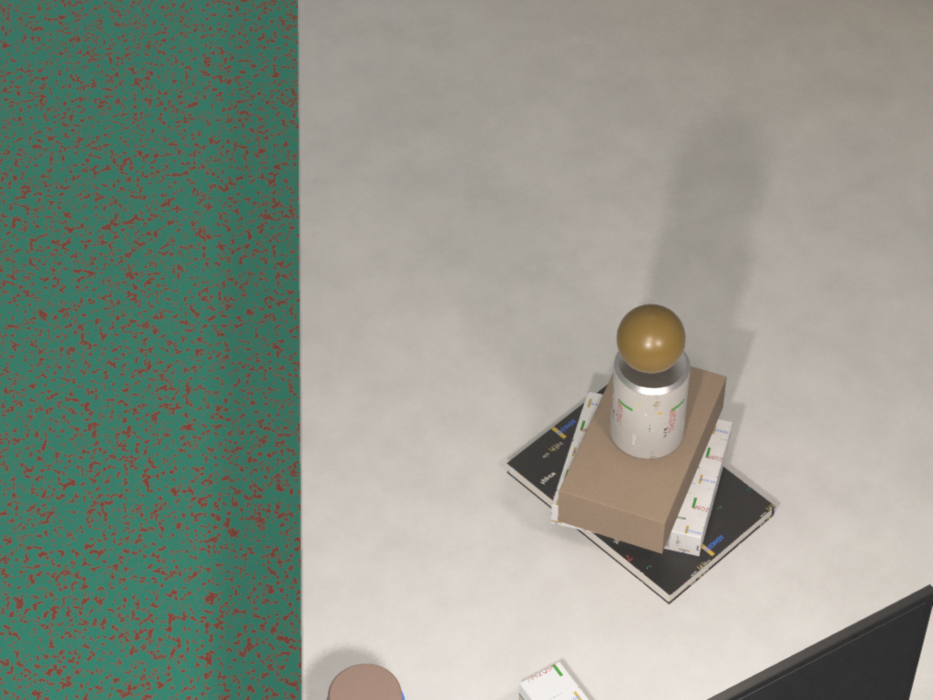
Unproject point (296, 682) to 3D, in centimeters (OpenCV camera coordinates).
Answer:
(-22.2, 43.3, 312.8)

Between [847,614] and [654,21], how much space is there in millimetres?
887

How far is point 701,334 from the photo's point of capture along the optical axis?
8.616ft

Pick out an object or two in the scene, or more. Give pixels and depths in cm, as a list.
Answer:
- box [637, 485]: 236.8 cm
- ball [651, 338]: 226.9 cm

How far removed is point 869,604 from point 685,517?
203 millimetres

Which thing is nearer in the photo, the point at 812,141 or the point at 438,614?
the point at 438,614

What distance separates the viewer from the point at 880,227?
107.38 inches

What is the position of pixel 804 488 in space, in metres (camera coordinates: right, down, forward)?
(0.351, 0.143, 2.491)

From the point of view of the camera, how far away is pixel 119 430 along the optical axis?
3.399 m

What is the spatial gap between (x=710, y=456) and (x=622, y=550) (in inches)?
5.37

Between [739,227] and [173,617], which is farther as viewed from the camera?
[173,617]

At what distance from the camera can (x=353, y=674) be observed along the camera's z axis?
2.193 m

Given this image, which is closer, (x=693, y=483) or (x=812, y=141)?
(x=693, y=483)

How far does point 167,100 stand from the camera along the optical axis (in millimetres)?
3830

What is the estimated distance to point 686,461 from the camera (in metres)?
2.387

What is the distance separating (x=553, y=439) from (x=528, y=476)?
5.5 centimetres

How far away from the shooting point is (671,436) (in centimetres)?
236.6

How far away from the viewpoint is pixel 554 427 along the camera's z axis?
2.523 m
